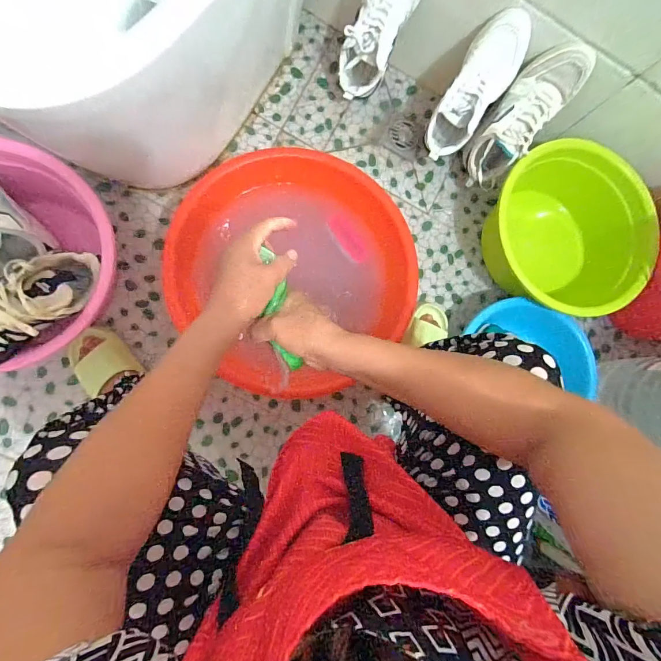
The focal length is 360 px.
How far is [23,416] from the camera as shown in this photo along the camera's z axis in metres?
0.734

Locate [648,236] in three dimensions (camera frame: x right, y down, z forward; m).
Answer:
(0.718, -0.213, 0.810)

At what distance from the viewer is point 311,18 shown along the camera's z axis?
86.9cm

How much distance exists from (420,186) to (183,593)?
91.4 centimetres

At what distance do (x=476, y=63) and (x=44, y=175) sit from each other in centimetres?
90.7

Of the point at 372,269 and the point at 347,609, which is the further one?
the point at 372,269

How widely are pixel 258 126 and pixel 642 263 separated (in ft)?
3.090

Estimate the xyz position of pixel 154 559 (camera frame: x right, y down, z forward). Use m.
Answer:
(-0.164, 0.213, 0.334)

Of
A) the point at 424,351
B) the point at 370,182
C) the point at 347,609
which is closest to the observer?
the point at 347,609

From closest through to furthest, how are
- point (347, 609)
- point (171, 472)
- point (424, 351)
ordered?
point (347, 609) < point (171, 472) < point (424, 351)

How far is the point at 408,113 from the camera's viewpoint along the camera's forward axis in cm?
94.5

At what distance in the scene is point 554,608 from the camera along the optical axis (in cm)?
19.6

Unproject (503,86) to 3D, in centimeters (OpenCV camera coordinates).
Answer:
(37.1, -52.3, 76.6)

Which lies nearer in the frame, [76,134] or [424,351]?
[424,351]

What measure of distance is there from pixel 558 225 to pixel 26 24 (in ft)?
3.852

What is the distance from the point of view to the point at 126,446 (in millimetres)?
281

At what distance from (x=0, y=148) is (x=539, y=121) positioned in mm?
1078

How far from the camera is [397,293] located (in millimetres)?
728

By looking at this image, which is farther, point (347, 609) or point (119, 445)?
point (119, 445)

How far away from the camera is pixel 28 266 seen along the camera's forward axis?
55.5 cm

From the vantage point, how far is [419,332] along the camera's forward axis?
0.802 meters

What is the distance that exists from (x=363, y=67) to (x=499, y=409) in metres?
0.862

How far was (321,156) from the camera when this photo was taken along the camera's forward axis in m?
0.709
